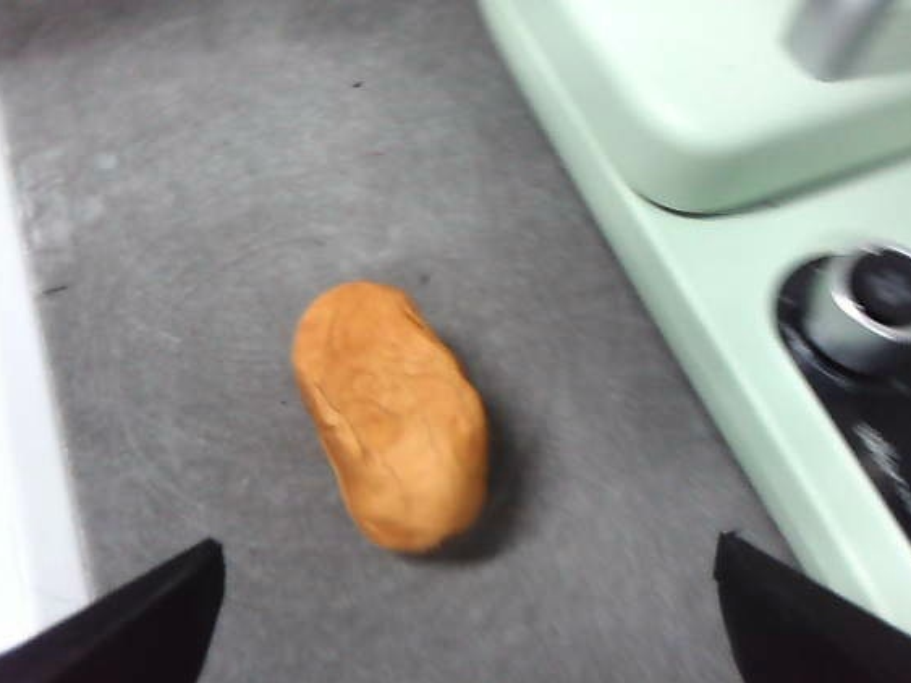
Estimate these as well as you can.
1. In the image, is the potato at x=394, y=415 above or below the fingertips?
above
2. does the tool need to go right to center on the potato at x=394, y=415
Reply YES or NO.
NO
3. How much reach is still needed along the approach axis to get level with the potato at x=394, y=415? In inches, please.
about 3.7 inches
